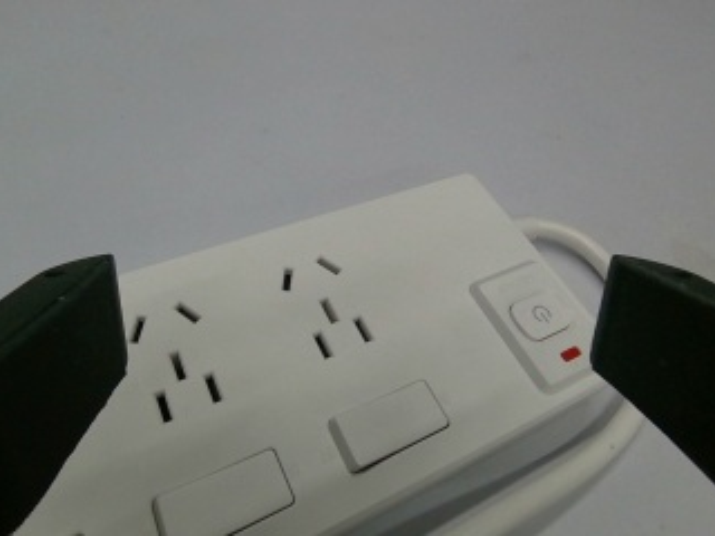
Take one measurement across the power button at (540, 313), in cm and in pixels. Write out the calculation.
Real span ~ 1.2 cm
Edges: (532, 297), (551, 335)
Span in pixels = sqrt((551 - 532)**2 + (335 - 297)**2) = 42 px
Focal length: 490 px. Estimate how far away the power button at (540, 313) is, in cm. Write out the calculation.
Distance = focal length * real span / span in pixels = 490 * 1.2 / 42 = 14.0 cm
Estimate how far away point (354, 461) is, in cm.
11.6
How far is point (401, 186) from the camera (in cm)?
20.7
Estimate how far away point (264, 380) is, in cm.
12.6
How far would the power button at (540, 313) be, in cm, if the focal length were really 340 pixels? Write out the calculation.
Distance = focal length * real span / span in pixels = 340 * 1.2 / 42 = 9.7 cm
